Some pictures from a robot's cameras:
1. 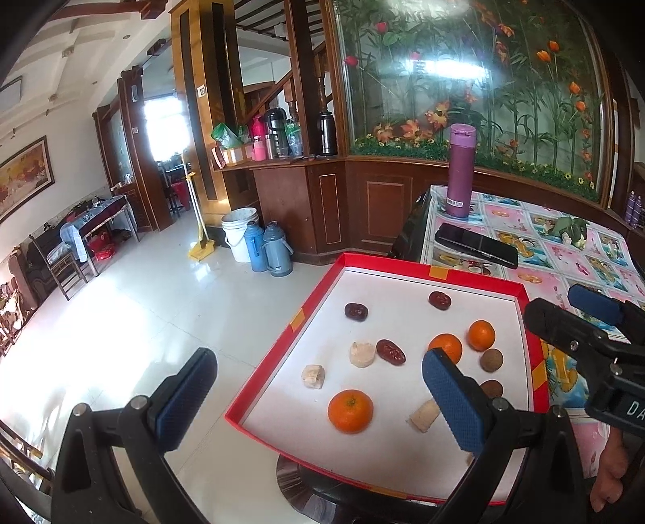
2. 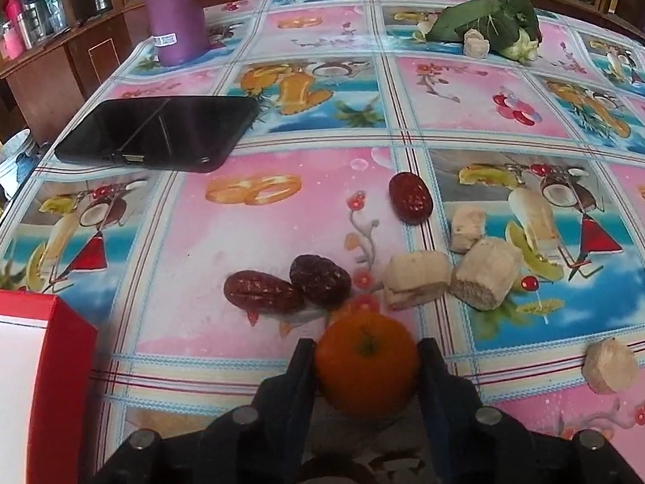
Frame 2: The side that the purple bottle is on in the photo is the left.
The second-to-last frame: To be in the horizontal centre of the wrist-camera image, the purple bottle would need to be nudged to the left.
